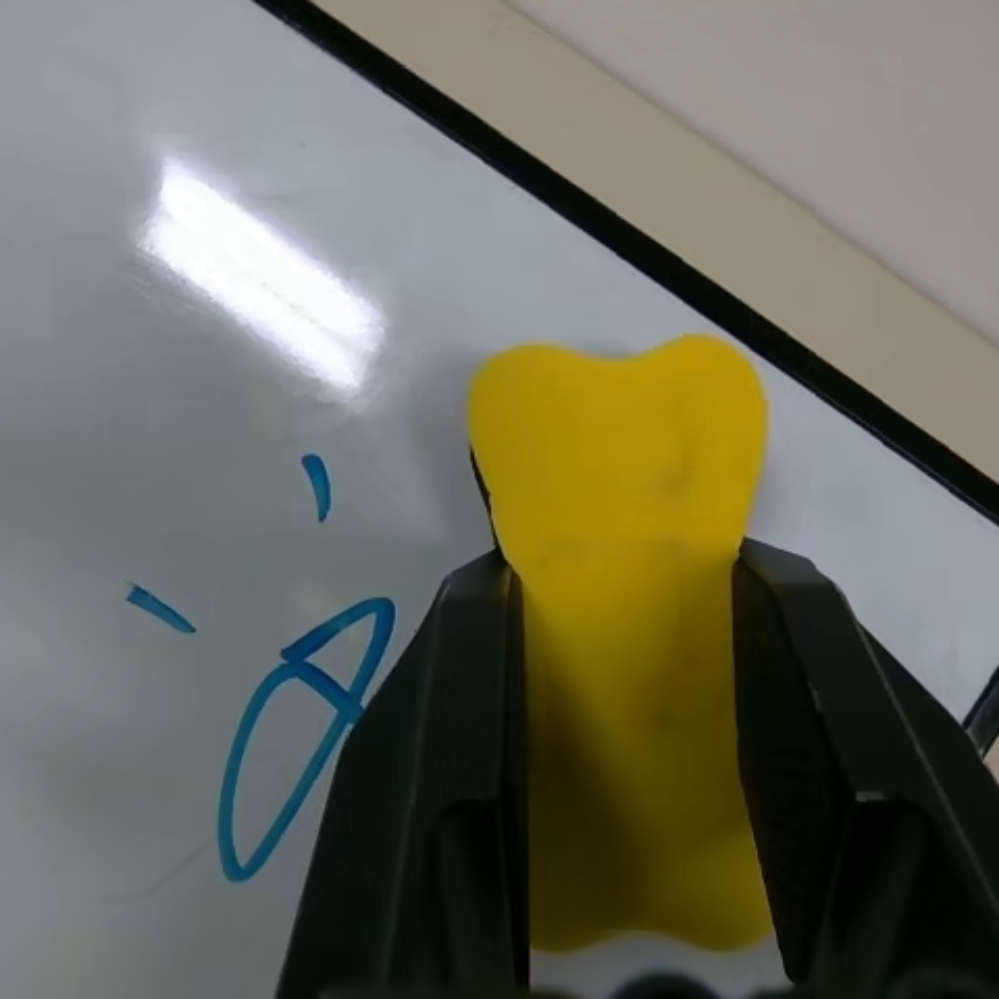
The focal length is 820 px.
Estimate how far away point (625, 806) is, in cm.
8.8
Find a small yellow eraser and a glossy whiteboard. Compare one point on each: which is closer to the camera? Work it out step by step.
Small yellow eraser: pixel (621, 467), depth ≈ 9.5 cm
Glossy whiteboard: pixel (186, 265), depth ≈ 11.7 cm
Compare the depths: 9.5 < 11.7
Answer: small yellow eraser
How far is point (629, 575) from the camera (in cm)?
9.2
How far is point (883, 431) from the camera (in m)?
0.12
